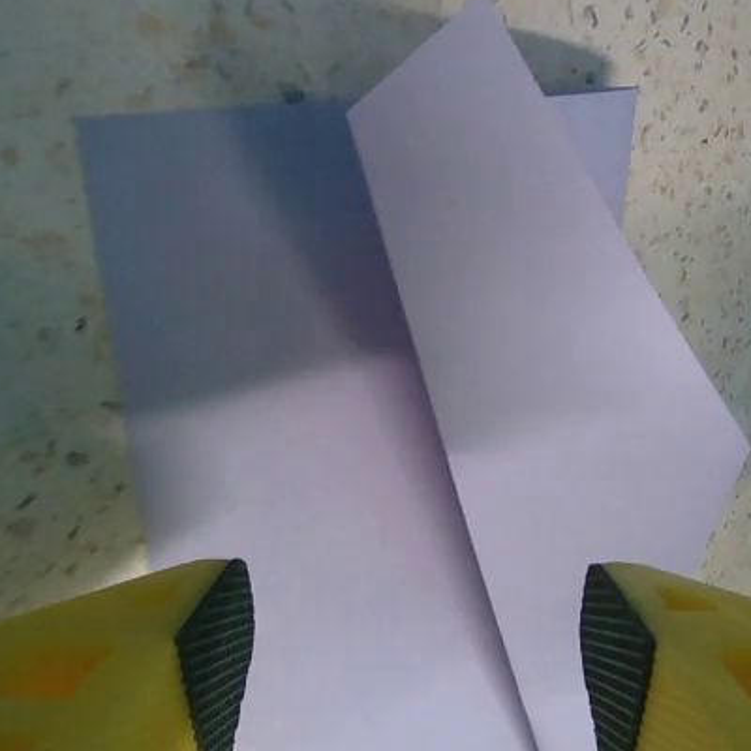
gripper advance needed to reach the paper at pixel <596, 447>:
3.5 cm
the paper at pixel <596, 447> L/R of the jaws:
Right
